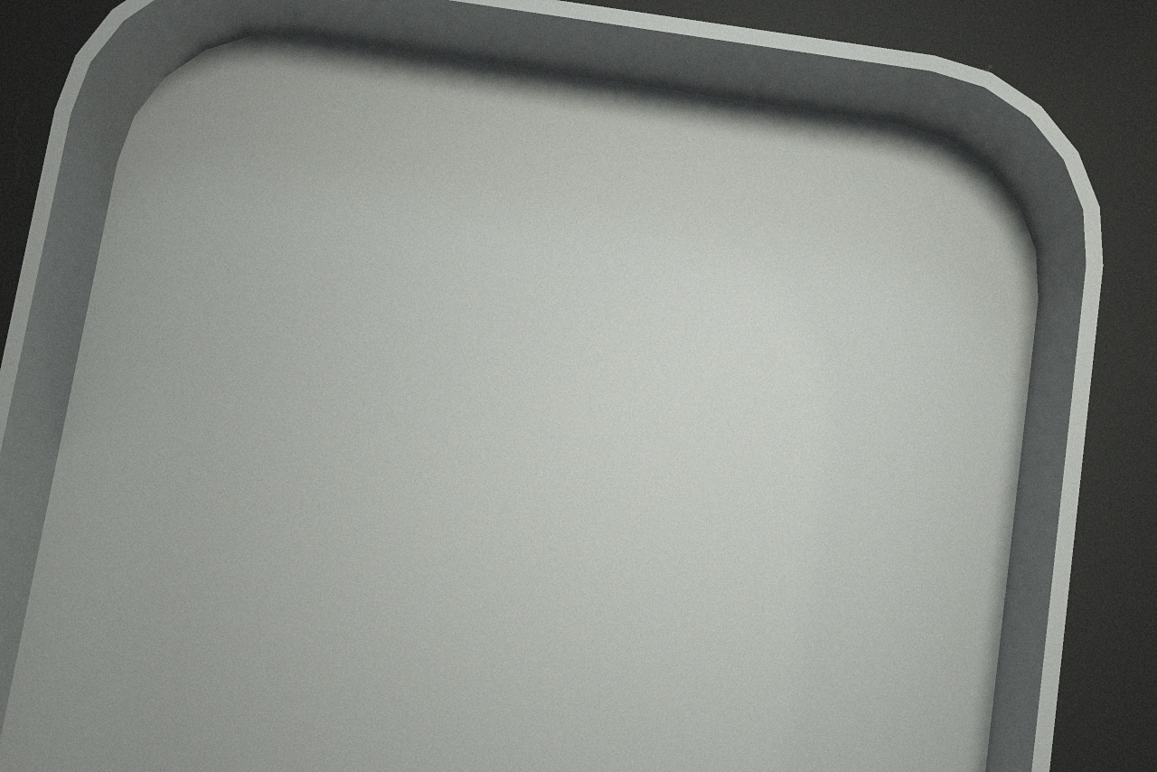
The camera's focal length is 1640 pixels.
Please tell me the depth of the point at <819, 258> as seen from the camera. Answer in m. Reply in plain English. Roughly 0.332m from the viewpoint.
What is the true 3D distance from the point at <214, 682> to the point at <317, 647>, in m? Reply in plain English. roughly 0.021m
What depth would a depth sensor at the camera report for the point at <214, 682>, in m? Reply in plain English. The camera is 0.318m from the point at <214, 682>.
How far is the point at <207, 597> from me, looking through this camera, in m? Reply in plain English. 0.321m, roughly.
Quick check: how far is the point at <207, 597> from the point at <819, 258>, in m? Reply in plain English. Straight line: 0.139m.
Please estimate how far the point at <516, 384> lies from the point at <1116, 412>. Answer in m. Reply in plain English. Best guess: 0.121m.
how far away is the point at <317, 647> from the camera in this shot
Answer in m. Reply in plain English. It's roughly 0.319m from the lens.
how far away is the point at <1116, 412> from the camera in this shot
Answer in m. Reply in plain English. I'd say 0.330m.
